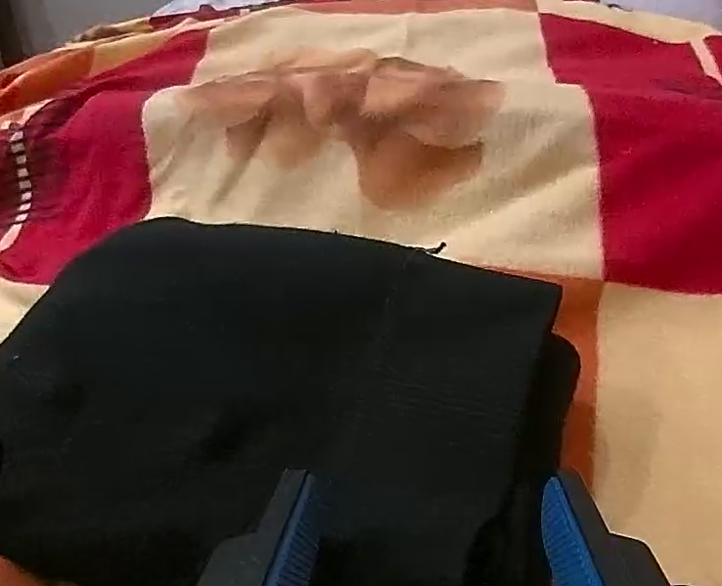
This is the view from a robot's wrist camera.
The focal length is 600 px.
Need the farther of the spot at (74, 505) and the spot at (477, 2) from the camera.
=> The spot at (477, 2)
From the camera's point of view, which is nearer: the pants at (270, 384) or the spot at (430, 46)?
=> The pants at (270, 384)
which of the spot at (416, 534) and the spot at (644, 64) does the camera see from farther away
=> The spot at (644, 64)
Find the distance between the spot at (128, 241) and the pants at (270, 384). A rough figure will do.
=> Approximately 9 centimeters
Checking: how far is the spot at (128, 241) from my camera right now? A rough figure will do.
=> Approximately 23 centimeters
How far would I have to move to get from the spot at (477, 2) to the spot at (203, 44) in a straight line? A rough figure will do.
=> Approximately 22 centimeters
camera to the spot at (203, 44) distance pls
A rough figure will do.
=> Approximately 43 centimeters
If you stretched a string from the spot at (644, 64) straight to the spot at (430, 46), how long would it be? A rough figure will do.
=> Approximately 15 centimeters
